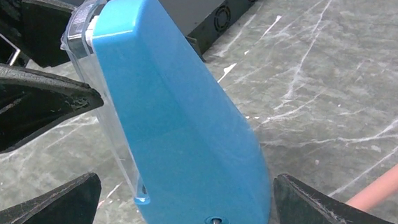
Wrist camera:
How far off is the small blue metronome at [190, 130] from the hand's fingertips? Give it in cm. about 3.7 cm
